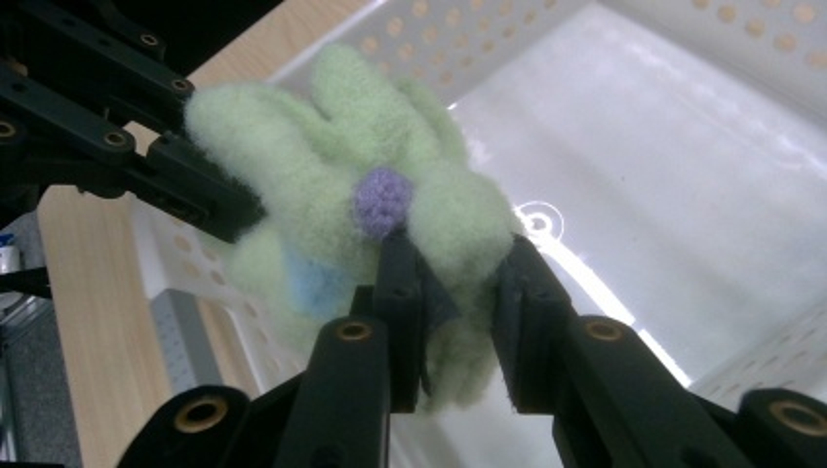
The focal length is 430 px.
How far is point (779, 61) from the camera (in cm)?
19.4
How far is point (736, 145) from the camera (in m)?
0.203
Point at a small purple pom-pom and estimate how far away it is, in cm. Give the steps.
Pixel: (383, 195)
Opposite edges: (371, 237), (390, 170)
Size in the image = √((390 - 371)² + (237 - 170)²) = 70 px
True size ≈ 1.5 cm
Depth = focal length × true size / size in the image = 430 × 1.5 / 70 = 9.2 cm
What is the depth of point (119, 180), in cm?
10.3
